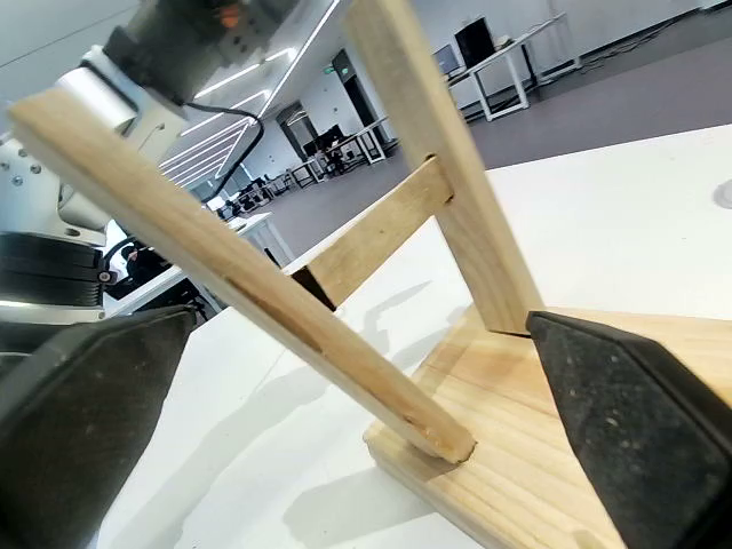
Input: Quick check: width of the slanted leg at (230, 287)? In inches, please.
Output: 0.8 inches.
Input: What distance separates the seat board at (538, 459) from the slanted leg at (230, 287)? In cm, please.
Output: 14.4 centimeters.
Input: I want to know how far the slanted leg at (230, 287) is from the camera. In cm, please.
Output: 11.2 centimeters.
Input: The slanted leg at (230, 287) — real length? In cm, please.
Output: 20.2 centimeters.
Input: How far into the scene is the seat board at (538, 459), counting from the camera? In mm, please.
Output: 149 millimeters.
